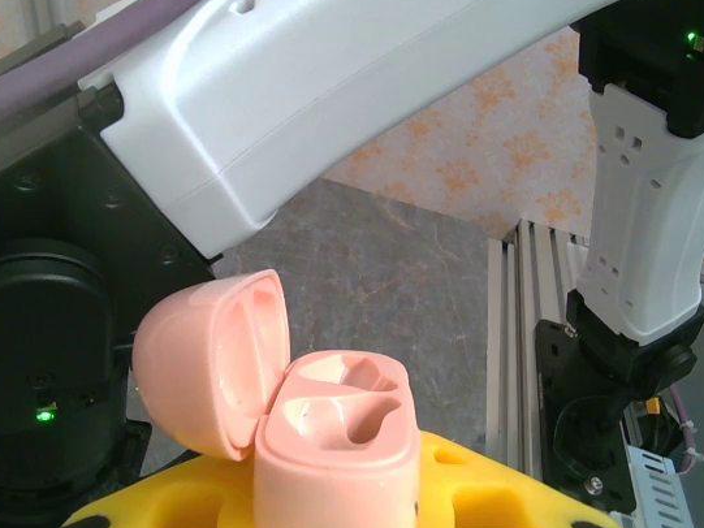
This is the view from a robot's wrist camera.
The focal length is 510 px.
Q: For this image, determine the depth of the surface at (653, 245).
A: 28.7 cm
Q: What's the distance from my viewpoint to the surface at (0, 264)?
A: 10.6 cm
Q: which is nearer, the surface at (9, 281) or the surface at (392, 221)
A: the surface at (9, 281)
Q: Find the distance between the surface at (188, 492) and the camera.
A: 6.6 cm
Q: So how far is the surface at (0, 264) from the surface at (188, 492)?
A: 7.3 cm
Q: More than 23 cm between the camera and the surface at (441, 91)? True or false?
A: false
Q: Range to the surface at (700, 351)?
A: 58.4 cm
